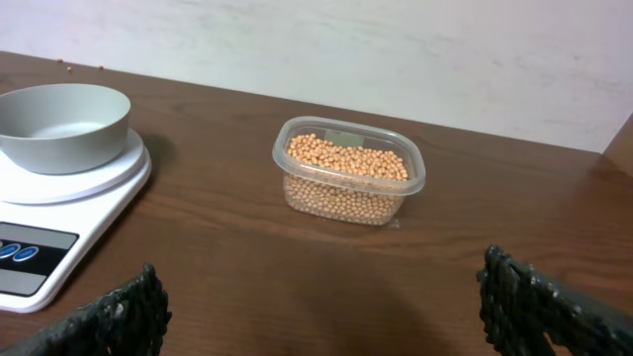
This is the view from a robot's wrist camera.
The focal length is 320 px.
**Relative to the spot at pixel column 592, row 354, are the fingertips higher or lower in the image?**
Higher

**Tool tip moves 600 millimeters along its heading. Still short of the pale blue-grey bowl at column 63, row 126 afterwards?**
No

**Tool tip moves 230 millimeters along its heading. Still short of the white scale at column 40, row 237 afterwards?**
No

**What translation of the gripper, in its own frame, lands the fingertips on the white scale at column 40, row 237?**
223 millimeters left, 81 millimeters down, 140 millimeters forward

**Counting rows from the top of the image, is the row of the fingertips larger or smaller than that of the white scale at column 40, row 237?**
Larger

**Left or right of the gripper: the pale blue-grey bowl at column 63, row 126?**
Left

